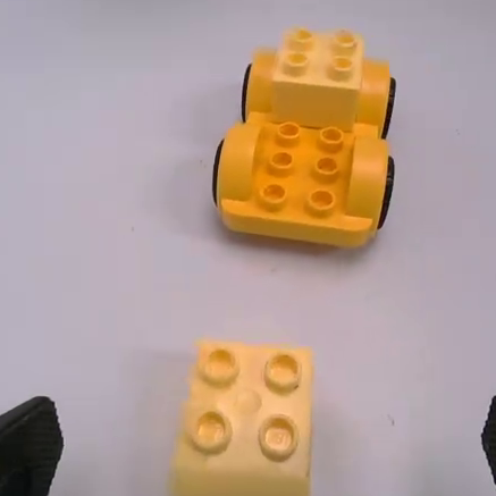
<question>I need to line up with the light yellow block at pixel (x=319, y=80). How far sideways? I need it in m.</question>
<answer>right by 0.016</answer>
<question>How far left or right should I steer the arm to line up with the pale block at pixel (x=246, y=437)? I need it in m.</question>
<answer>left by 0.006</answer>
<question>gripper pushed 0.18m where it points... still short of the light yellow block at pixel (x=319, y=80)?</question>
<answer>no</answer>
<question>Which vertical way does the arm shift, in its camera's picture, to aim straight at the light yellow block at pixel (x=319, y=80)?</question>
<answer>up</answer>
